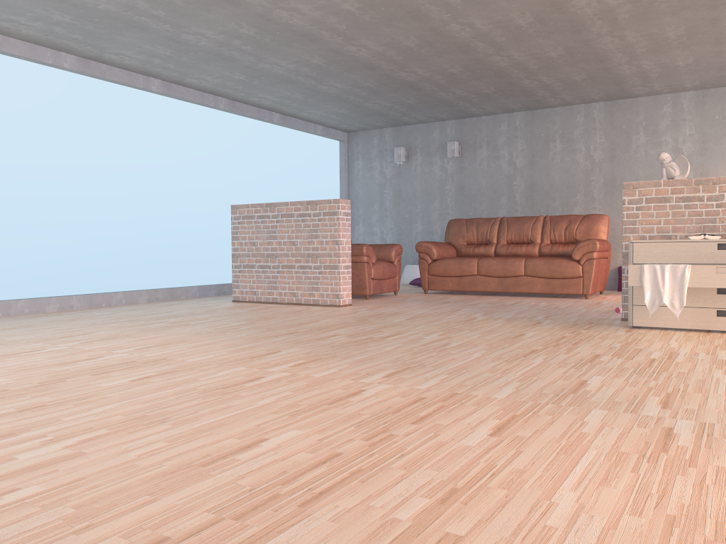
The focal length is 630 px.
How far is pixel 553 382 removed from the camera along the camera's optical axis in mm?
2662

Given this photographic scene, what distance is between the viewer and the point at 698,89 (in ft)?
25.1

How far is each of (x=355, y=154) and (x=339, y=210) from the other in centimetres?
435

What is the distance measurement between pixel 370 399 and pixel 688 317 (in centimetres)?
278

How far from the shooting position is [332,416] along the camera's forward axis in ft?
7.07

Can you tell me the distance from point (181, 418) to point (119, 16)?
163 inches

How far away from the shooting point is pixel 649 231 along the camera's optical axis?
469cm

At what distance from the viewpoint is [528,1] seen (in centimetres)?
487

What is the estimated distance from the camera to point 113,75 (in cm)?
648

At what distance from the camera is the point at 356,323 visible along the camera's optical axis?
15.8 ft

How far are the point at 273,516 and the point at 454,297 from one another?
19.8 feet

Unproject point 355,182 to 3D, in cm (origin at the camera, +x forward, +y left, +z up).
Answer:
(1027, 12, 147)

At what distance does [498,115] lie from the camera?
8994 millimetres

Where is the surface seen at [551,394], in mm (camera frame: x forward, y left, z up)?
(2445, -732, -476)

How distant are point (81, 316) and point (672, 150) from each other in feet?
23.0

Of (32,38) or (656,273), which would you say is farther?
(32,38)

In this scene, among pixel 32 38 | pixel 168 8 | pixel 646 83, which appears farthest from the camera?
pixel 646 83

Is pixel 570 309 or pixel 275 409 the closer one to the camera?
pixel 275 409

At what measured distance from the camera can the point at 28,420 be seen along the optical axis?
2137mm

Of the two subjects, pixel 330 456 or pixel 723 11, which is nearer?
pixel 330 456

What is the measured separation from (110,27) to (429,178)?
5340mm

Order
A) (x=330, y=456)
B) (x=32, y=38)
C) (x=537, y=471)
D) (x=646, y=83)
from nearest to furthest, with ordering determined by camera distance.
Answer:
(x=537, y=471) < (x=330, y=456) < (x=32, y=38) < (x=646, y=83)

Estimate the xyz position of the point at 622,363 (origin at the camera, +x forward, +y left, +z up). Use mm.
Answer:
(3064, -1263, -447)
